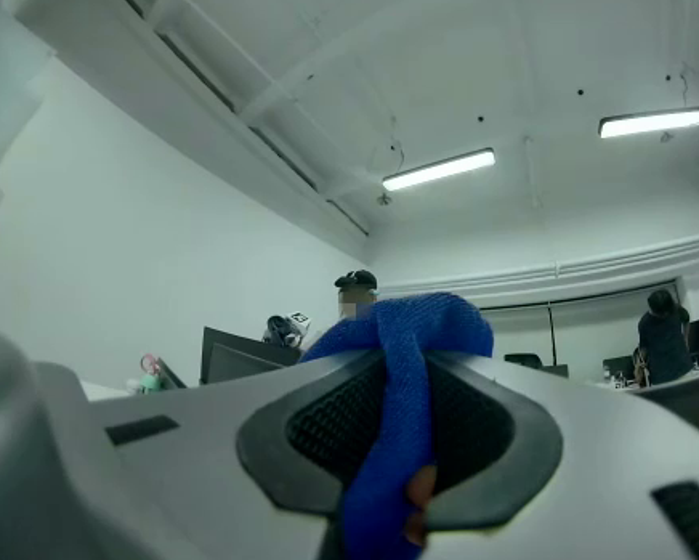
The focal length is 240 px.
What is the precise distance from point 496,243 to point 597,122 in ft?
6.183

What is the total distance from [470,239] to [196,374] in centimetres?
337.7

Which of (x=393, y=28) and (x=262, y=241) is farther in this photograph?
(x=262, y=241)

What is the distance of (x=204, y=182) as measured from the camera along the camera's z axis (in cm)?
212.6

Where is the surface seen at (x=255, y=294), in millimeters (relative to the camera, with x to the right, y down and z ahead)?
(-944, 159, 2486)

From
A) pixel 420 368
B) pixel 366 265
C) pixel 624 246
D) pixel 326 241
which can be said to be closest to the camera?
pixel 420 368

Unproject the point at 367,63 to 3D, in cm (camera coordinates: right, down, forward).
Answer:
(7.5, -194.1, 167.8)

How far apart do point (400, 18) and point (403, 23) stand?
0.169 m

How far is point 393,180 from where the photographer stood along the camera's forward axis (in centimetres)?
230.3

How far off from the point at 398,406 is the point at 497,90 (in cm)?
268.0

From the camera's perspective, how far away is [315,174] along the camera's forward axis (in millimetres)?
3307

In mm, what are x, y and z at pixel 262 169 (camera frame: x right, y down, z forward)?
(-1092, -1275, 2720)

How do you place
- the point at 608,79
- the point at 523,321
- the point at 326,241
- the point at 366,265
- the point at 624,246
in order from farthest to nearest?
1. the point at 366,265
2. the point at 326,241
3. the point at 523,321
4. the point at 624,246
5. the point at 608,79

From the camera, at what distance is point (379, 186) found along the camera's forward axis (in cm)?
323.9

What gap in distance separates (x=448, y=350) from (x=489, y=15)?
241.9 centimetres

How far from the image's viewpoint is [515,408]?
0.183ft

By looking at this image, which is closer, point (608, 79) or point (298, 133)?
point (608, 79)

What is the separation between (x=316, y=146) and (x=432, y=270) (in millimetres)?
2298

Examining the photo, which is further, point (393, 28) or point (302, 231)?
point (302, 231)

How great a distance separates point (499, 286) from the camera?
8.593 feet

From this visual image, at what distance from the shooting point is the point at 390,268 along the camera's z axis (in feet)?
12.387

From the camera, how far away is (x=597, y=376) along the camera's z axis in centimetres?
192.1

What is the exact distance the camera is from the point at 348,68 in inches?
69.63
